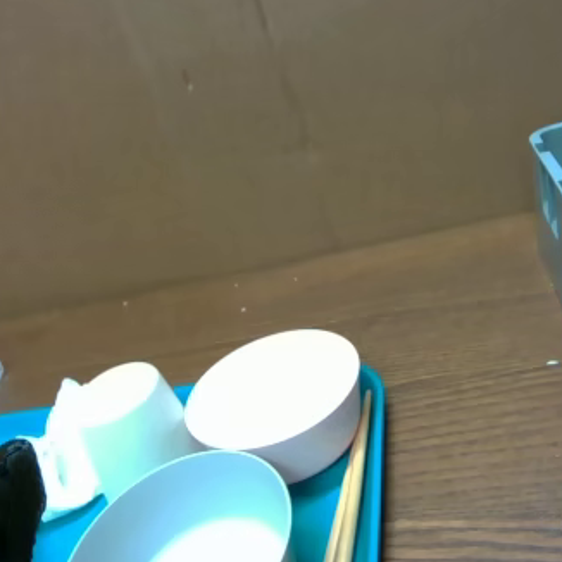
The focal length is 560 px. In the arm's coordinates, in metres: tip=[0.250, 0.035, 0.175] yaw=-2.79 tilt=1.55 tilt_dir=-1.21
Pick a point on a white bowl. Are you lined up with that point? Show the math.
White bowl: pixel (271, 405)
Going straight down, the gripper lands: below the picture
Error right in the picture ≈ -0.070 m
Error up in the picture ≈ 0.210 m
Picture right, in the arm's axes = (cos(yaw), sin(yaw)) = (cos(-2.79), sin(-2.79)) = (-0.939, -0.344)
Picture up, in the arm's axes = (-sin(yaw), cos(yaw)) = (0.344, -0.939)
Move = error right · picture right + error up · picture up = -0.070 · (-0.939, -0.344) + 0.210 · (0.344, -0.939) = (0.138, -0.173) m
Goal = tip + move = (0.250, 0.035) + (0.138, -0.173) = (0.388, -0.138) m
Distance to move = √(0.138² + (-0.173)²) = 0.221 m
Lined up (within 0.02 m)? 0.221 ≥ 0.02, so no
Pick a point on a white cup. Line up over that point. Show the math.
White cup: pixel (133, 431)
Going straight down, the gripper lands: below the picture
Error right in the picture ≈ -0.146 m
Error up in the picture ≈ 0.183 m
Picture right, in the arm's axes = (cos(yaw), sin(yaw)) = (cos(-2.79), sin(-2.79)) = (-0.939, -0.344)
Picture up, in the arm's axes = (-sin(yaw), cos(yaw)) = (0.344, -0.939)
Move = error right · picture right + error up · picture up = -0.146 · (-0.939, -0.344) + 0.183 · (0.344, -0.939) = (0.200, -0.122) m
Goal = tip + move = (0.250, 0.035) + (0.200, -0.122) = (0.450, -0.087) m
Distance to move = √(0.200² + (-0.122)²) = 0.234 m
Lined up before the move (within 0.02 m)? 0.234 ≥ 0.02, so no
